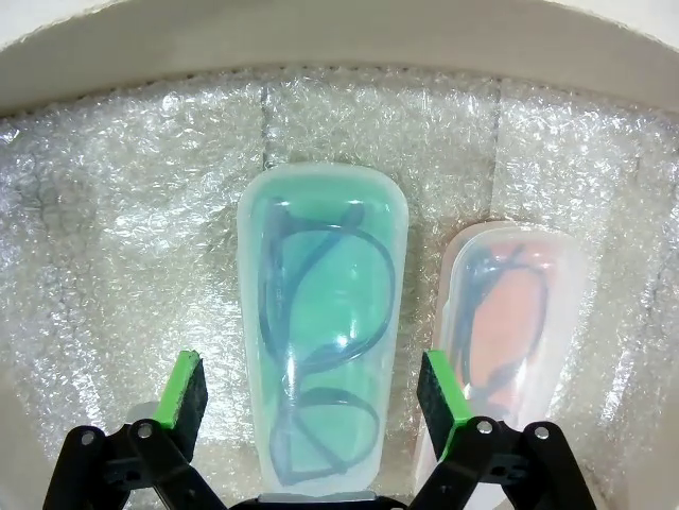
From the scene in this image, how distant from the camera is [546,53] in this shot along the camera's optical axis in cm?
8.6

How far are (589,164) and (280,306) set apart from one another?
0.147 meters

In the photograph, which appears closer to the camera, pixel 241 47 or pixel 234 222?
pixel 241 47

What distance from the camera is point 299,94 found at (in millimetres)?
130

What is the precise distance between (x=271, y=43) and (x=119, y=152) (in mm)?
84

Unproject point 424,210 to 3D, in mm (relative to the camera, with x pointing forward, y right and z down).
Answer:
(149, 34, -21)

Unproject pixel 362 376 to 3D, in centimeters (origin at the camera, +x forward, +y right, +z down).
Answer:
(15.3, 0.9, 4.7)

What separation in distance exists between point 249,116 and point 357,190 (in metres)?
0.049

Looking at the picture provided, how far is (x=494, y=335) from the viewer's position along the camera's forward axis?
0.503 ft

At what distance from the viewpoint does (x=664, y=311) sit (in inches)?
6.02

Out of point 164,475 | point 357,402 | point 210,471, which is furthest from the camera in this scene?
point 210,471

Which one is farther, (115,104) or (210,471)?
(210,471)

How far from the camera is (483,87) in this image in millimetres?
128

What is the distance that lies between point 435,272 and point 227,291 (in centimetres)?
8.9

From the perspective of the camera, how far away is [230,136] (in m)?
0.136

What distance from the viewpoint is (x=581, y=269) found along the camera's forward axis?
0.161 m

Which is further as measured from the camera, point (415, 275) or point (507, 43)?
point (415, 275)

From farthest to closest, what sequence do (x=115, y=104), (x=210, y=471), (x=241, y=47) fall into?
(x=210, y=471) > (x=115, y=104) > (x=241, y=47)

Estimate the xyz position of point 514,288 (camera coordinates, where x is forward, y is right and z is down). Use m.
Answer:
(0.148, 0.072, 0.011)

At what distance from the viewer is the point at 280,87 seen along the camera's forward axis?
12.8 centimetres

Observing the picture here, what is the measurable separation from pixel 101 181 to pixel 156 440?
0.369ft

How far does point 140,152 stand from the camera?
5.35 inches

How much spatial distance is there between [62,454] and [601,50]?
172 mm
